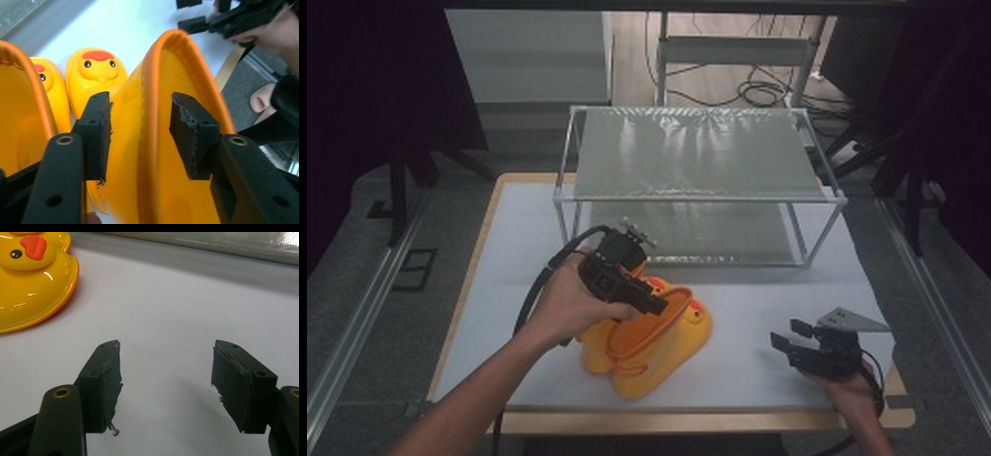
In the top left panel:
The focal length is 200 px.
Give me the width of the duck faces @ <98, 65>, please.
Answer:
46 millimetres
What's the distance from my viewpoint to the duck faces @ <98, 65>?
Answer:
232 millimetres
